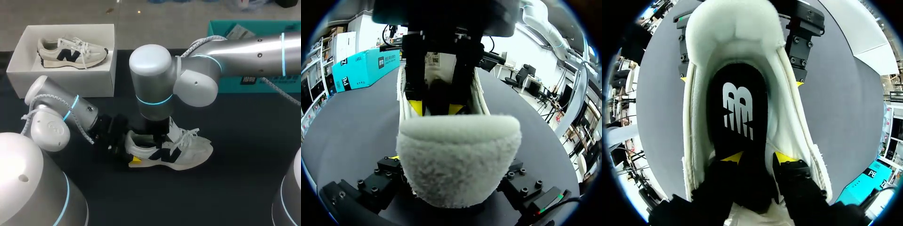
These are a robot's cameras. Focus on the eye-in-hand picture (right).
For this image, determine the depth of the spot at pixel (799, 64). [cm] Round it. 8
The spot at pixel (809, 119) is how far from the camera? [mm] 140
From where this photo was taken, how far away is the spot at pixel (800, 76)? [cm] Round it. 8
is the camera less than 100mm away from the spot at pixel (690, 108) Yes.
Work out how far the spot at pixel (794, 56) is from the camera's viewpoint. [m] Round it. 0.07
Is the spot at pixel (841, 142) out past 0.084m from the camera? Yes.
